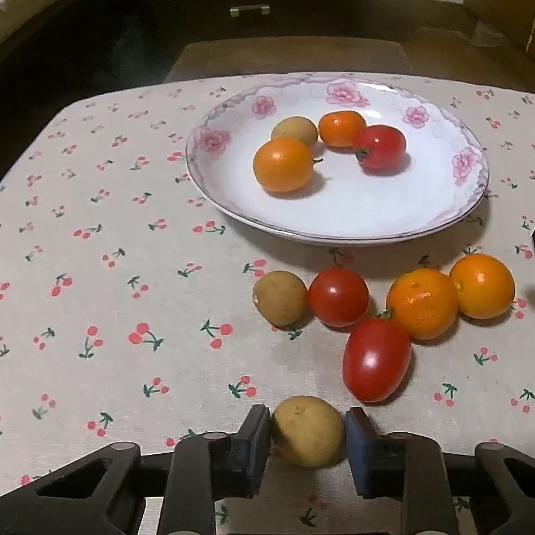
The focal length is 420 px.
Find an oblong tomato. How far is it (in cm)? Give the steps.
Pixel: (378, 345)
Edge pixels: (357, 398), (392, 322)
Size in pixels = sqrt((392 - 357)^2 + (398 - 322)^2) = 84 px
Physical size: about 3.7 cm
Distance from the camera = focal length * physical size / size in pixels = 420 * 3.7 / 84 = 18.5 cm
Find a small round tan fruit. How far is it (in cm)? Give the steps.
Pixel: (310, 432)
Edge pixels: (307, 466), (309, 396)
Size in pixels = sqrt((309 - 307)^2 + (466 - 396)^2) = 70 px
Physical size: about 2.6 cm
Distance from the camera = focal length * physical size / size in pixels = 420 * 2.6 / 70 = 15.6 cm
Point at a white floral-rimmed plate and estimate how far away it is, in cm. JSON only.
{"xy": [347, 205], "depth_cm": 25.1}
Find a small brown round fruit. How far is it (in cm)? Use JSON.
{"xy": [297, 126], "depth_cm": 26.0}
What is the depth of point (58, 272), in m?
0.223
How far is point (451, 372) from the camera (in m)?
0.197
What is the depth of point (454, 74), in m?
0.990
